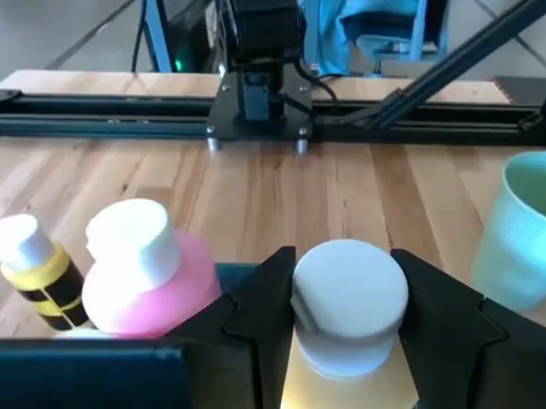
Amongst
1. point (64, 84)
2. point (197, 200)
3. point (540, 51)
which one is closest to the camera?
point (197, 200)

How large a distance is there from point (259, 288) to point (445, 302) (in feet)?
0.124

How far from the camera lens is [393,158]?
1.393 ft

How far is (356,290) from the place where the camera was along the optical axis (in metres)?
0.082

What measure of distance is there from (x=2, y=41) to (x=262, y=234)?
11.843ft

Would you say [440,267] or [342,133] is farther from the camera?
[342,133]

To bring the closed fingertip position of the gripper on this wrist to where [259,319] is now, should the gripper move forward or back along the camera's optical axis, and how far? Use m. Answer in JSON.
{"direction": "back", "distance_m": 0.043}

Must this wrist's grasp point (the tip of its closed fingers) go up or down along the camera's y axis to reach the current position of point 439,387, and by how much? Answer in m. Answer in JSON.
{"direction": "down", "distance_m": 0.017}

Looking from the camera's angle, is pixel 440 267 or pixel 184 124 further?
pixel 184 124

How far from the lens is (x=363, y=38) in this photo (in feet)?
5.813

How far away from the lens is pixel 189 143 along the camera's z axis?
0.462 meters

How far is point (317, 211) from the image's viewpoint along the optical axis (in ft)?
1.196

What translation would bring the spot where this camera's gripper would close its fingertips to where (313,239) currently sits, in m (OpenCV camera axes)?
(0.017, 0.012, 0.232)

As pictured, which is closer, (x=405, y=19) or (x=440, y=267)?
(x=440, y=267)

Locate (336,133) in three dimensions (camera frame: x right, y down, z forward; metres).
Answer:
(0.078, -0.087, 0.444)

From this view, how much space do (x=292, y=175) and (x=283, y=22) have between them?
15.6 cm

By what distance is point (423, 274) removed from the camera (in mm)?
83

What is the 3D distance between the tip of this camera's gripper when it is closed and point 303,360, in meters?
0.029

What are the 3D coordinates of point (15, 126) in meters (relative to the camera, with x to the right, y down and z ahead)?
(-0.309, -0.094, 0.476)

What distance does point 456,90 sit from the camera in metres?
0.536

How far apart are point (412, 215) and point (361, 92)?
258 millimetres

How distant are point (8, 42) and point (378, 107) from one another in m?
3.533

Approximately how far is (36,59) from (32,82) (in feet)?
8.833

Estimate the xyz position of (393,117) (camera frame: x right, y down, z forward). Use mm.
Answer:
(142, -103, 423)

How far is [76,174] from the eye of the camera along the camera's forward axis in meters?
0.425

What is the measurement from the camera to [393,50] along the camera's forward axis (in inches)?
70.17

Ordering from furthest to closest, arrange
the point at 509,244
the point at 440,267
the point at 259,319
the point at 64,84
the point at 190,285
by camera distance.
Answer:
1. the point at 64,84
2. the point at 440,267
3. the point at 509,244
4. the point at 190,285
5. the point at 259,319
